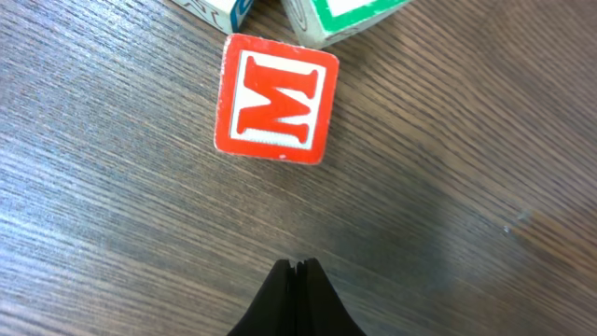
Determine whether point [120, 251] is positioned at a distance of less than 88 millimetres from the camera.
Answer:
nope
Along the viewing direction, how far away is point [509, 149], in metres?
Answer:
0.129 metres
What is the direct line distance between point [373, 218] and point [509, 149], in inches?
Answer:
2.6 inches
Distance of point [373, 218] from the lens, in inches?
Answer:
4.9 inches
